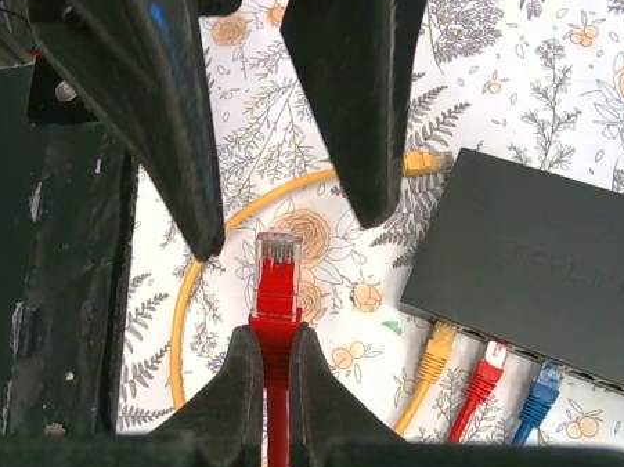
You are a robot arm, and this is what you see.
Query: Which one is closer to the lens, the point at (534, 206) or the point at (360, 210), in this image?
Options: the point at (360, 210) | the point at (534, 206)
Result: the point at (360, 210)
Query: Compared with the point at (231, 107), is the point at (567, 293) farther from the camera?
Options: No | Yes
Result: No
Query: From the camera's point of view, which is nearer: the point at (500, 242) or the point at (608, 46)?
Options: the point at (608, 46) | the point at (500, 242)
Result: the point at (500, 242)
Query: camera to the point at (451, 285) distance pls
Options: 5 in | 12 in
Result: 12 in
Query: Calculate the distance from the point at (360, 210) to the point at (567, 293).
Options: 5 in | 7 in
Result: 7 in
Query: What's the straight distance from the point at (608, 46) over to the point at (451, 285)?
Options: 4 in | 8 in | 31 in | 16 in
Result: 8 in
